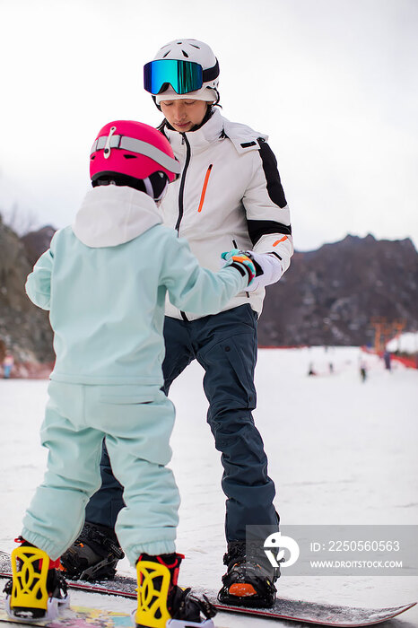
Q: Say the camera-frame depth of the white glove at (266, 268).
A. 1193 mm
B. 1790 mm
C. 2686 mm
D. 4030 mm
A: C. 2686 mm
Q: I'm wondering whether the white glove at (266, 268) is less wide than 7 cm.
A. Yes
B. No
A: B. No
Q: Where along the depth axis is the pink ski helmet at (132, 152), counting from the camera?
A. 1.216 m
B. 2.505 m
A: B. 2.505 m
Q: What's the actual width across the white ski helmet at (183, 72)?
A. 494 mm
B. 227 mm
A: B. 227 mm
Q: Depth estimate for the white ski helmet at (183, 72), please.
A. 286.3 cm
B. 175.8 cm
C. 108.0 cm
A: A. 286.3 cm
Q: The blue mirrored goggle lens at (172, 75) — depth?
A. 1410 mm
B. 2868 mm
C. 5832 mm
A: B. 2868 mm
